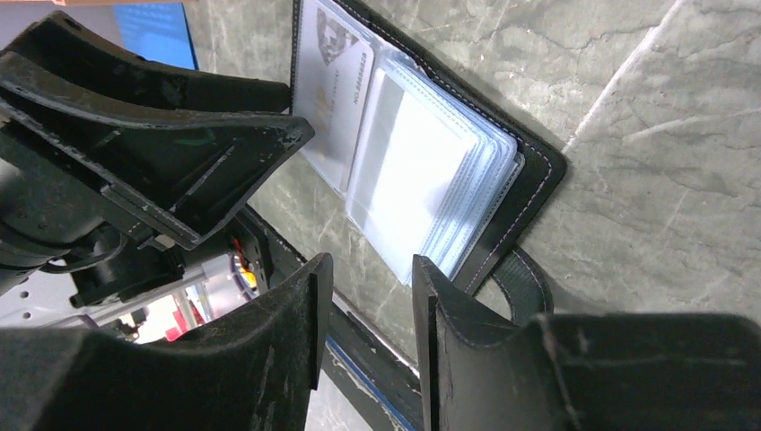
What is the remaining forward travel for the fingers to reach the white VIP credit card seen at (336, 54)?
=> Close to 8.8 cm.
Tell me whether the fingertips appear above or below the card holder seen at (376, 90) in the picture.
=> In the picture, the fingertips are below the card holder seen at (376, 90).
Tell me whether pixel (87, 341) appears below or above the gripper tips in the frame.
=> In the frame, pixel (87, 341) is below the gripper tips.
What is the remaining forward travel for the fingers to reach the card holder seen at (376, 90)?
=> Close to 6.3 cm.
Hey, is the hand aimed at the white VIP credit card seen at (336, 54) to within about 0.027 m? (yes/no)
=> No.
